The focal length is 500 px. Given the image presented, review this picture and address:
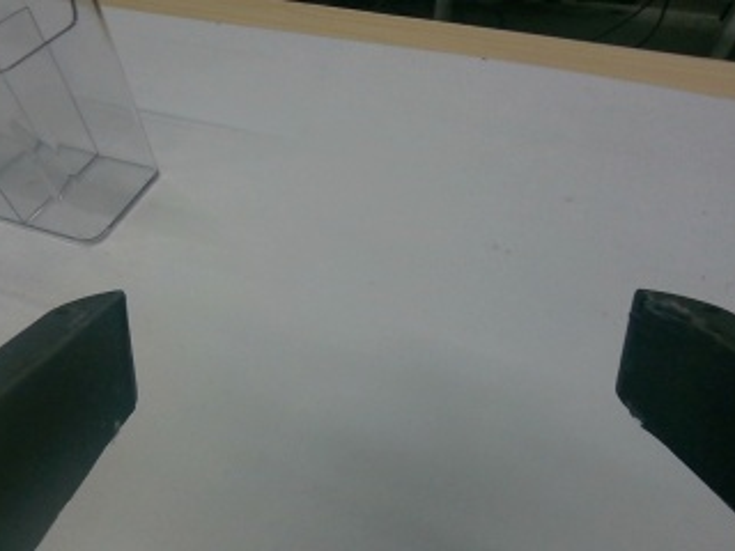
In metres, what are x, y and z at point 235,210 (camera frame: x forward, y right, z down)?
(0.239, -0.065, -0.032)

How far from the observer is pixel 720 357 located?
0.240 feet

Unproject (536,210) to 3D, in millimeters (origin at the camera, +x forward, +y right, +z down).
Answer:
(247, 80, -31)

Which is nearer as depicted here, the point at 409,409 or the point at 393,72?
the point at 409,409

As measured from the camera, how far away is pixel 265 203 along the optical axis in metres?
0.243

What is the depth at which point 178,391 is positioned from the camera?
17.7cm

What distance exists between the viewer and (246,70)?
328 mm

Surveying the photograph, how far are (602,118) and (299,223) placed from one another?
19.1 centimetres

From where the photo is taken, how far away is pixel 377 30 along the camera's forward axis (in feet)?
1.299

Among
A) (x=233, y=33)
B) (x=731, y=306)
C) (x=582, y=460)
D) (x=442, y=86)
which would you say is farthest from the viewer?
(x=233, y=33)

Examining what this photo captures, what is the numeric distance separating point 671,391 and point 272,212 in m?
0.190

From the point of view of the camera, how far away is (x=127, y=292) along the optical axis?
0.671 ft

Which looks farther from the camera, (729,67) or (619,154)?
(729,67)

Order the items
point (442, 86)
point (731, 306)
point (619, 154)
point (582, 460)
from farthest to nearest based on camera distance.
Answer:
point (442, 86)
point (619, 154)
point (731, 306)
point (582, 460)

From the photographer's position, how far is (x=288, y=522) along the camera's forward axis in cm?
15.1

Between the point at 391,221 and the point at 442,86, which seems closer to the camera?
the point at 391,221

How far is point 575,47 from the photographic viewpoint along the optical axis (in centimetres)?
38.2

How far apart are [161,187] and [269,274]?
0.086m

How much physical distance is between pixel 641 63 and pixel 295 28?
0.258m

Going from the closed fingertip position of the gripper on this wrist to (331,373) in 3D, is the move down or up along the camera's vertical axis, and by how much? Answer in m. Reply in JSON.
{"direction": "down", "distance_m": 0.028}

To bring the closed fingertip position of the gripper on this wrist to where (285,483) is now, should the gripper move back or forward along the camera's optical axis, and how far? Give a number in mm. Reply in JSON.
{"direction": "forward", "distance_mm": 45}

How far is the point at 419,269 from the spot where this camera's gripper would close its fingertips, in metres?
0.109

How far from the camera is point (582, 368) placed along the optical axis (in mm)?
192

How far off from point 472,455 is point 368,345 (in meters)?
0.054

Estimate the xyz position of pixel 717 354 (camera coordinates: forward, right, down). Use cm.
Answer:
(7.3, 4.9, 1.1)

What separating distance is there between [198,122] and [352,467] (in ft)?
0.716

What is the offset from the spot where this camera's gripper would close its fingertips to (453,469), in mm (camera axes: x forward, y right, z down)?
(52, 28, 55)
